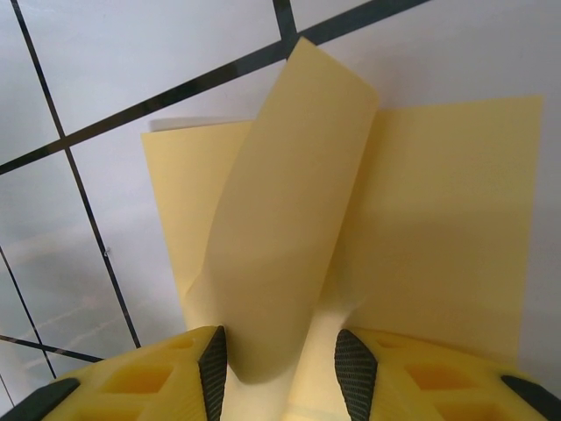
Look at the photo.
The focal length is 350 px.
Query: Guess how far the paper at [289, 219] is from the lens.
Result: The depth is 8.3 centimeters.
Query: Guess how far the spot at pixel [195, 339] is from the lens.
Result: The depth is 8.0 centimeters.
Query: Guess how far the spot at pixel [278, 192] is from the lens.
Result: The depth is 8.2 centimeters.
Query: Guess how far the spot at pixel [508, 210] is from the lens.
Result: The depth is 6.4 centimeters.
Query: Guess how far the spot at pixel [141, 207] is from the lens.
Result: The depth is 11.7 centimeters.
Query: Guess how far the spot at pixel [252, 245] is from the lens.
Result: The depth is 9.0 centimeters.
